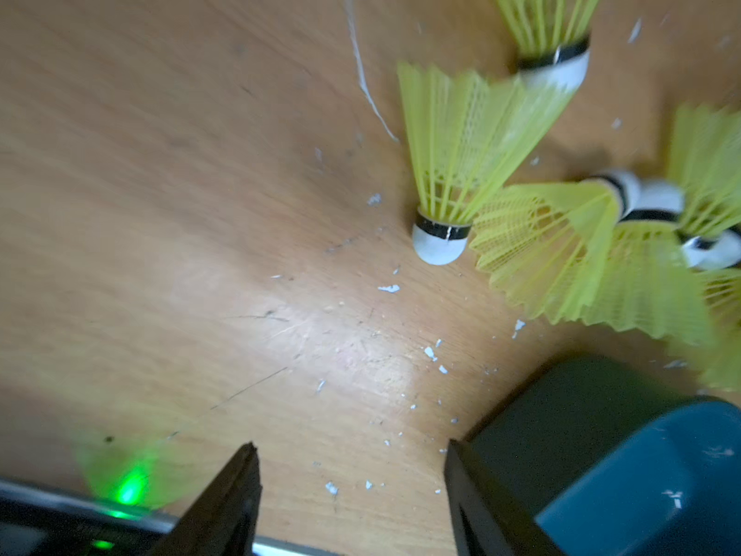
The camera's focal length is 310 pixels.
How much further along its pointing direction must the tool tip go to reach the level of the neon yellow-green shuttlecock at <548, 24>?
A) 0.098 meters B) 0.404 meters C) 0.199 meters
A)
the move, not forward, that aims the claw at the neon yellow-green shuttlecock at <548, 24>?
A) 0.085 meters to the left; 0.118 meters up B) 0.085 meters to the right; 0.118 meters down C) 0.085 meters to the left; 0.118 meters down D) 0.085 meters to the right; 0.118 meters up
D)
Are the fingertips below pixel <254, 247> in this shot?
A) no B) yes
B)
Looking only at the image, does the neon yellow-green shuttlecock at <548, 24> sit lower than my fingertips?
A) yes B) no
B)
